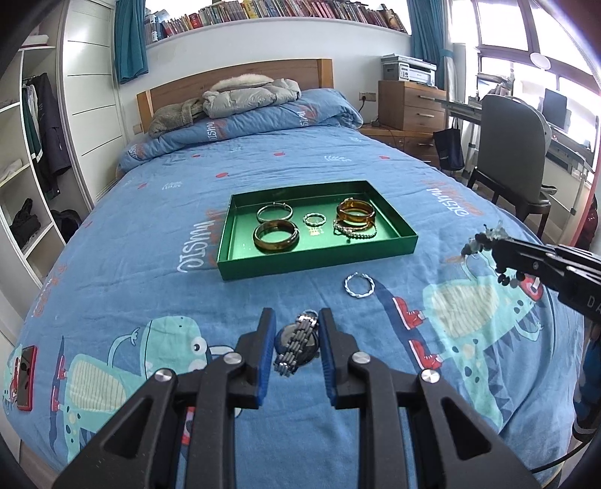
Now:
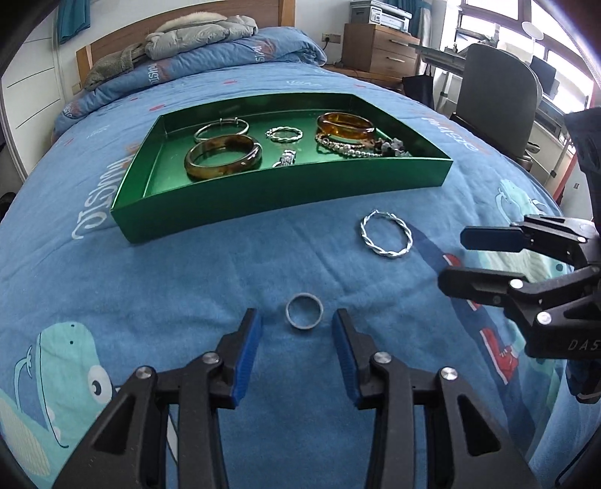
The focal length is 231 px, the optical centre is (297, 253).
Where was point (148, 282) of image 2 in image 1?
[235, 300]
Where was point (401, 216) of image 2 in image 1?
[371, 276]
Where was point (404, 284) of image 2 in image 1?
[362, 311]
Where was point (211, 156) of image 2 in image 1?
[269, 232]
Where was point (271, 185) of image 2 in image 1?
[300, 259]
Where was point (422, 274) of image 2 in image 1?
[374, 307]
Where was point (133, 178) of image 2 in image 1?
[223, 244]
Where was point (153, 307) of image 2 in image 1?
[237, 311]
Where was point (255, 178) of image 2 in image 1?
[294, 255]
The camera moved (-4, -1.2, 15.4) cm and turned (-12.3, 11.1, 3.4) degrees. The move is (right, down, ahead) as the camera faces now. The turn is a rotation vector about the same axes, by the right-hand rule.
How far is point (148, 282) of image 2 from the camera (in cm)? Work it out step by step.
Same point in image 1: (235, 300)
Lens distortion: too large to triangulate
Estimated depth ~ 12.8 cm
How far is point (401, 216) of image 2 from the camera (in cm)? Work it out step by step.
Same point in image 1: (371, 276)
Lens distortion: too large to triangulate
Estimated depth ~ 16.9 cm
